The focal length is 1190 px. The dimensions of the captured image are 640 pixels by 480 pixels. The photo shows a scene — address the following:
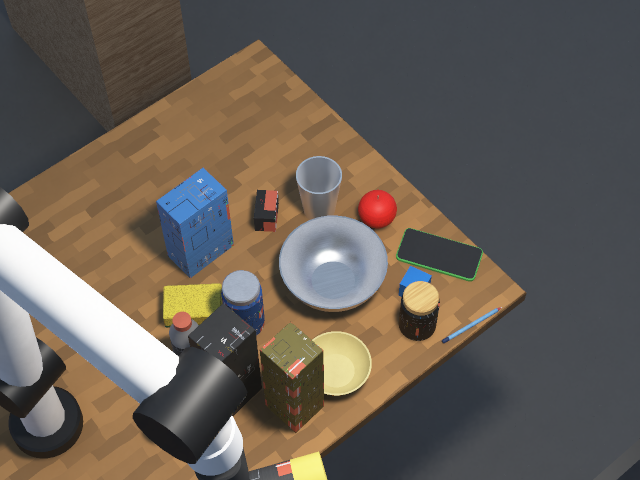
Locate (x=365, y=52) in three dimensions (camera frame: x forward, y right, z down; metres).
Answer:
(3.574, 0.137, -0.564)

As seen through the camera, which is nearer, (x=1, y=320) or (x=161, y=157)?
(x=1, y=320)

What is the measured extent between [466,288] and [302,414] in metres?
0.388

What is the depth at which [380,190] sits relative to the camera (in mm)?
2128

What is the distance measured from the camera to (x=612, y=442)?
2.908m

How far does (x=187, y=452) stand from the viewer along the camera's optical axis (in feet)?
4.228

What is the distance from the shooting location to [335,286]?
2083mm

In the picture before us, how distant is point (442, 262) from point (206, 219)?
42.7 centimetres

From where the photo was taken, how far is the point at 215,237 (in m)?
2.064

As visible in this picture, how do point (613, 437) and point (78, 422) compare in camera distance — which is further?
point (613, 437)

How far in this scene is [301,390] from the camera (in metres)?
1.829

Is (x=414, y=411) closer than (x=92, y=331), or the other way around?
(x=92, y=331)

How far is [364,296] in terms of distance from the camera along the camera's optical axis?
2047mm

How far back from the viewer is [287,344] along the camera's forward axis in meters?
1.796

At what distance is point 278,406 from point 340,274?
0.294 metres

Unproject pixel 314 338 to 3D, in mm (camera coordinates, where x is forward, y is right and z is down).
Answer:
(1996, -9, 165)

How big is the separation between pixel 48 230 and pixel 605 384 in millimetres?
1521
